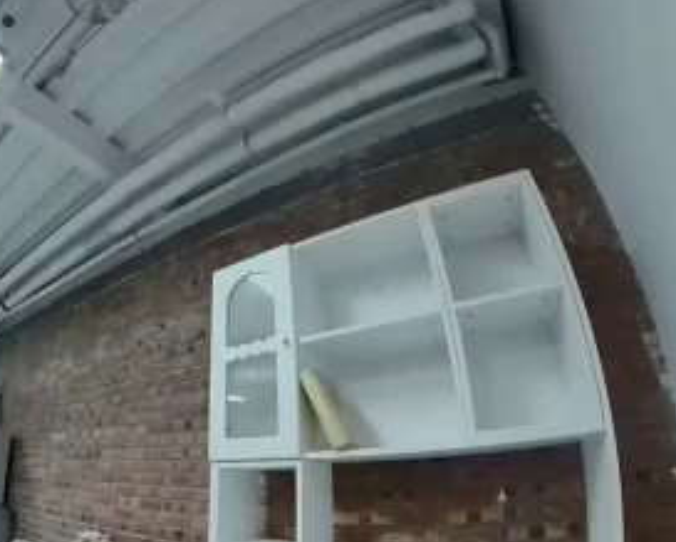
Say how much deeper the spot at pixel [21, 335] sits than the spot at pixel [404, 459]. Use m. 1.3 metres
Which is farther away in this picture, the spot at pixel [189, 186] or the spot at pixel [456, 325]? the spot at pixel [189, 186]
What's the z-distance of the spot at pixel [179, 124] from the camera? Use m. 1.9 metres
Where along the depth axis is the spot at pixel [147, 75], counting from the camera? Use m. 1.6 metres
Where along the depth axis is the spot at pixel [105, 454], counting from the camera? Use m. 1.5 metres
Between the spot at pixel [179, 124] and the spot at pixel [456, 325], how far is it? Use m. 1.7 metres
